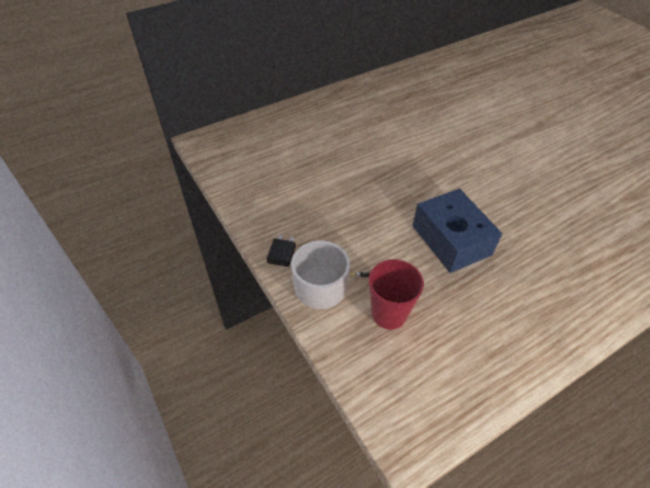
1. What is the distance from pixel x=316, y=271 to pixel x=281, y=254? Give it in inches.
2.8
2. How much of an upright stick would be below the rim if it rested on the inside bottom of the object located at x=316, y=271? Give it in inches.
2.6
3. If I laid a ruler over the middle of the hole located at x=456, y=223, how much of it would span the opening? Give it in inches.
1.6
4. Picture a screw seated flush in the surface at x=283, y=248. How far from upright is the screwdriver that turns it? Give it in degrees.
1
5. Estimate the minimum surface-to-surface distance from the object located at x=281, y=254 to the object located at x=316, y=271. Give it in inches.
0.9
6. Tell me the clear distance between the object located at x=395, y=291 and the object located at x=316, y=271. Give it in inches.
1.7
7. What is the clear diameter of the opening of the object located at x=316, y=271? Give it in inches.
3.4
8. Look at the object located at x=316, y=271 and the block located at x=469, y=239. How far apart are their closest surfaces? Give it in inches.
6.9
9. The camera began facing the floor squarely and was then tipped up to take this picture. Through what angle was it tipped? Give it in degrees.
39
